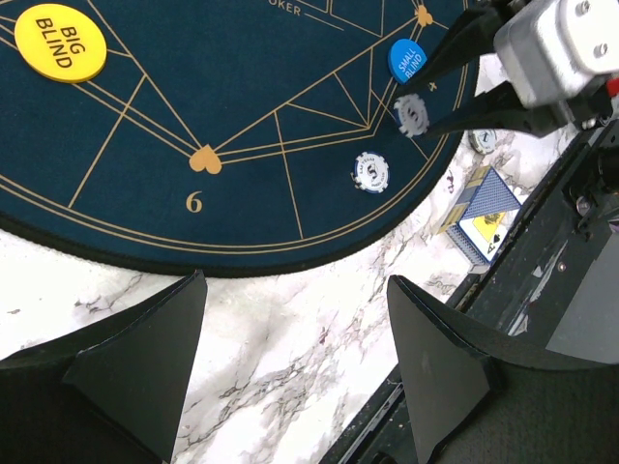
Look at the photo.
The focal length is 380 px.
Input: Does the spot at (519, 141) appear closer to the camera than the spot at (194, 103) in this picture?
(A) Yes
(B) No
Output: B
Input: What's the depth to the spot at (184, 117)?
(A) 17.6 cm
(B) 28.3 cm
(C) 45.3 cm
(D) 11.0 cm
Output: B
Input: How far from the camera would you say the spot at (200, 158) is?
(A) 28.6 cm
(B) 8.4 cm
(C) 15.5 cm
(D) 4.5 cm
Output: A
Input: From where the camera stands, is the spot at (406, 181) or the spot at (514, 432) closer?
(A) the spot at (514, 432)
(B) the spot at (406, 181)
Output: A
